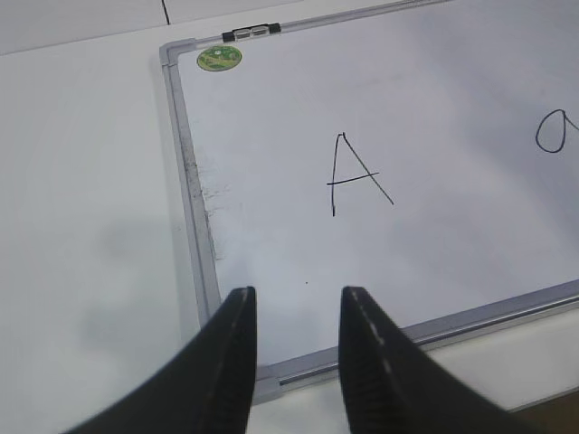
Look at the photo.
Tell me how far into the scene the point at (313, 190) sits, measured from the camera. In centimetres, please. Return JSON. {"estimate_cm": 40.8}
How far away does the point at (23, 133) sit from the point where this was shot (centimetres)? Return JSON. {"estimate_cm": 48.3}
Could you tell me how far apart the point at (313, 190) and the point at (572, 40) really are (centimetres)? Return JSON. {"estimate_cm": 39.3}
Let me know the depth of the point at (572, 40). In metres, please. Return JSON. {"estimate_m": 0.542}
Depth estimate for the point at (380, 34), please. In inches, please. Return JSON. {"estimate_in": 22.3}
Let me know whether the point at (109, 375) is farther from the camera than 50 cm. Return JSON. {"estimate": false}
